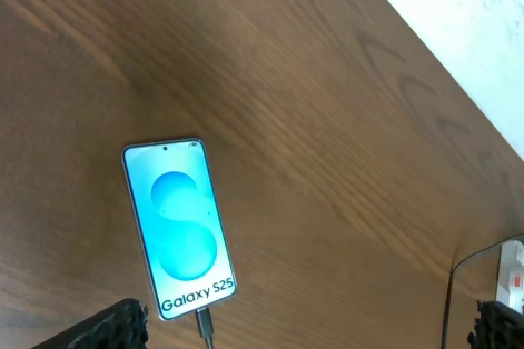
Query: What's the lateral misalignment of the phone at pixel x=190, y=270 relative to the jaws? Answer in millimetres.
Result: left by 101 millimeters
Query: distance from camera to the phone? Answer in millimetres.
Result: 309 millimeters
